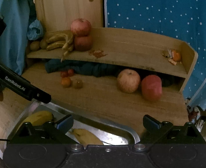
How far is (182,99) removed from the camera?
0.843ft

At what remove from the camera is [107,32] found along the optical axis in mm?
352

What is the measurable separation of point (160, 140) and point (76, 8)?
1.484 ft

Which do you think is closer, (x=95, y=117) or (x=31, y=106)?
(x=95, y=117)

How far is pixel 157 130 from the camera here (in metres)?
0.07

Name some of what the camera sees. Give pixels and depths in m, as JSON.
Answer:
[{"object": "orange", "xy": [66, 82], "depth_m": 0.314}, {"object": "tray", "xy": [118, 132], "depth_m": 0.203}]

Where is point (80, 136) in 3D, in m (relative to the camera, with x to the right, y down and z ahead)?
(-0.044, 0.096, 0.181)

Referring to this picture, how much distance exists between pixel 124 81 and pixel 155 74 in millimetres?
107

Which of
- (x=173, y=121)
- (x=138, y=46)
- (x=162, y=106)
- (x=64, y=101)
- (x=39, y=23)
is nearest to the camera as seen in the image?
(x=173, y=121)

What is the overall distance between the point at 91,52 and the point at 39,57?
23.6cm

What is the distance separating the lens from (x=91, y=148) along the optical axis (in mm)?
52

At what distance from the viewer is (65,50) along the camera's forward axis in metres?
0.34

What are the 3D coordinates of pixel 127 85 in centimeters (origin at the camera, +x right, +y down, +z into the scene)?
(6.0, 0.5, 26.5)

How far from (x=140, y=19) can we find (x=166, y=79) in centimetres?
21.1

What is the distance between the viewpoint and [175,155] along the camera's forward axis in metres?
0.04

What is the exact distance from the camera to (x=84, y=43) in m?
0.33

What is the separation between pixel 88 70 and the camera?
35.3 cm

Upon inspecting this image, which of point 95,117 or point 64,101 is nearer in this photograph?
point 95,117
